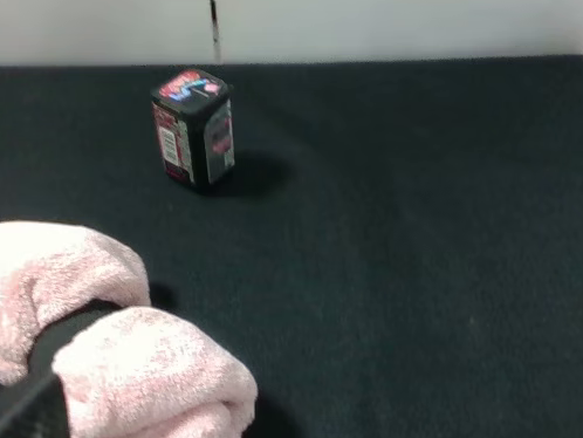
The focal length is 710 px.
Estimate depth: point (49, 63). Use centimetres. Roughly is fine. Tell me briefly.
About 66 centimetres from the camera.
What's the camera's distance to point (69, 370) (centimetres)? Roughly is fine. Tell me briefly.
34 centimetres, roughly.
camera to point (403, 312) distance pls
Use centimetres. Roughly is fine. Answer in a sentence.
It's about 46 centimetres away.
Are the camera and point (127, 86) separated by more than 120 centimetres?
No.
